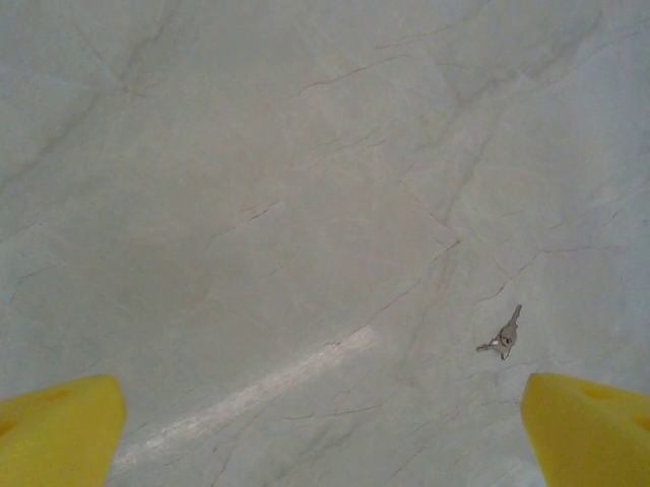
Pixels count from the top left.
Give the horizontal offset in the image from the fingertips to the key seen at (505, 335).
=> 12.7 cm to the right
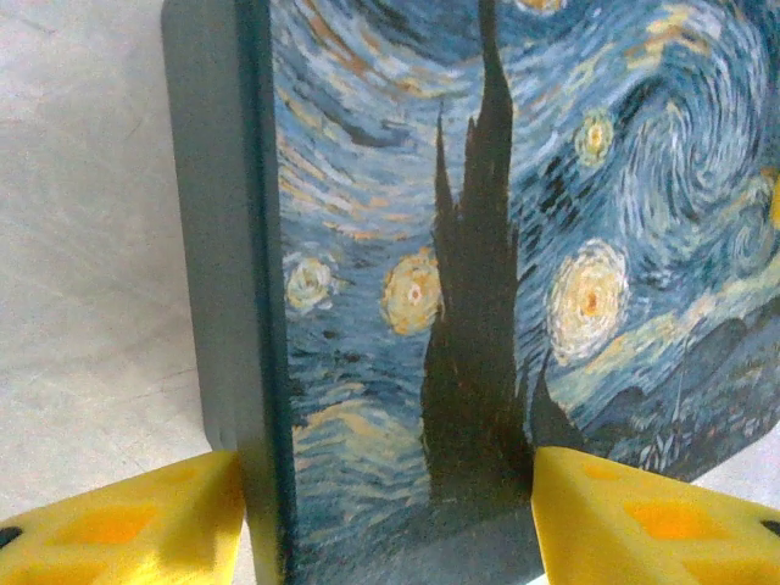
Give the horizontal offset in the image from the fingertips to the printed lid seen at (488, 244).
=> 1.6 cm to the right
